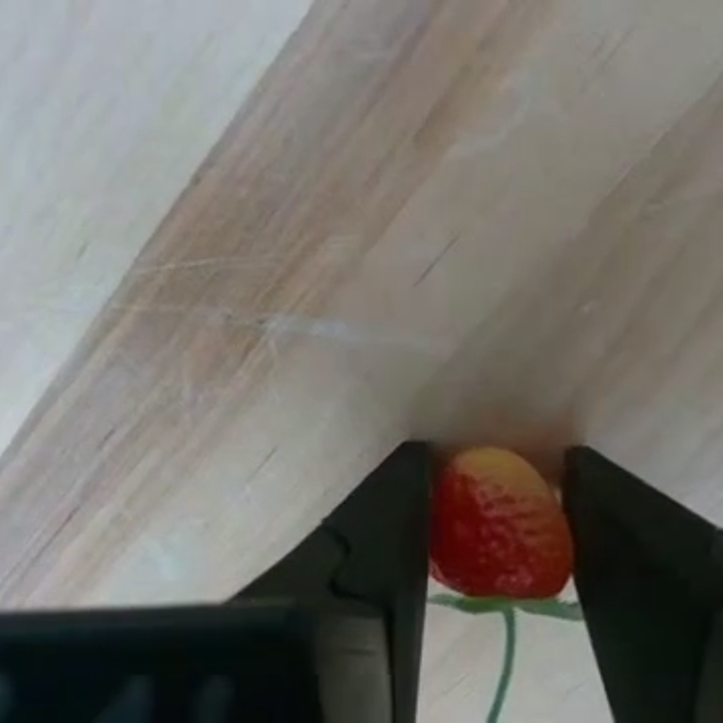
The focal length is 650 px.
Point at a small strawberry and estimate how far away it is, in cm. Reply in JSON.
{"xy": [501, 527], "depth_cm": 9.2}
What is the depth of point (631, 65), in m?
0.083
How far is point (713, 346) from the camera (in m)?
0.096
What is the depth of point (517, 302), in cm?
9.5
